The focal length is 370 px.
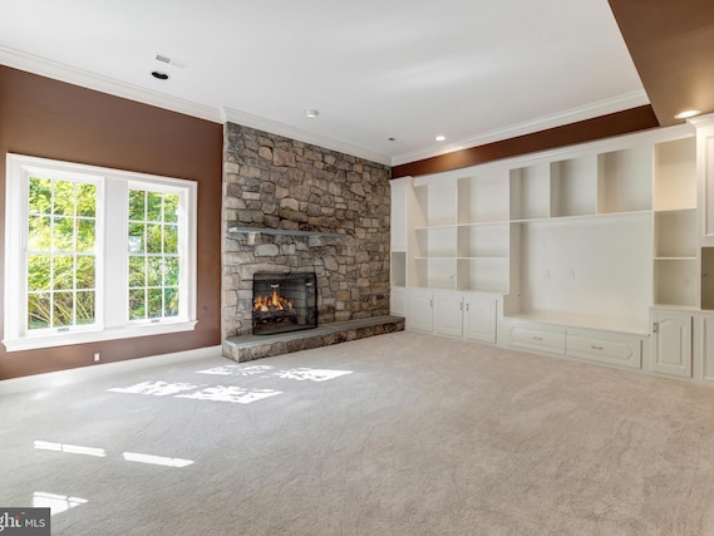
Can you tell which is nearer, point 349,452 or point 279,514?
point 279,514

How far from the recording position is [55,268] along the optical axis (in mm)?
3704

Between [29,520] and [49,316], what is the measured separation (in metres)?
2.56

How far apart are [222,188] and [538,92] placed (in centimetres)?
383

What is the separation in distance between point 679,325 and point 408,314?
360cm

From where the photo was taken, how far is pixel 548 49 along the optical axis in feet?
10.1

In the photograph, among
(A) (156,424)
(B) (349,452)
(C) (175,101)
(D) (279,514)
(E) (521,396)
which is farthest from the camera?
(C) (175,101)

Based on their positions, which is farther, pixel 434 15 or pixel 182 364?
pixel 182 364

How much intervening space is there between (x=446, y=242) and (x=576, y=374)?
10.2 feet

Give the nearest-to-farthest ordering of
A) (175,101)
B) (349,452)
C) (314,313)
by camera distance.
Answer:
(349,452) → (175,101) → (314,313)

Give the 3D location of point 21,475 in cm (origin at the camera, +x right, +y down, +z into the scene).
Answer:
(-185, 115, 208)

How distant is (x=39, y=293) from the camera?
3.62 metres

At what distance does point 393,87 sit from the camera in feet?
12.6

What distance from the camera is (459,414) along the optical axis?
2861mm

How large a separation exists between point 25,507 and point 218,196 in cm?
355

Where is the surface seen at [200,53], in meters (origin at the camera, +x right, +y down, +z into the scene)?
(-1.39, -1.90, 3.31)

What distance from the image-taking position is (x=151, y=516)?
173 centimetres

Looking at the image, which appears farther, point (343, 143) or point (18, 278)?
point (343, 143)

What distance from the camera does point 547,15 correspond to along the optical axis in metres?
2.67

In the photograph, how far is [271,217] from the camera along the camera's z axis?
508 cm

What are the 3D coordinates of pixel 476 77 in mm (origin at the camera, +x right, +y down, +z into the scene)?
(1174, -1872, 3598)

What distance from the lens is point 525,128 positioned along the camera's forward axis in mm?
4795

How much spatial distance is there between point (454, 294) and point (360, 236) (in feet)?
5.92
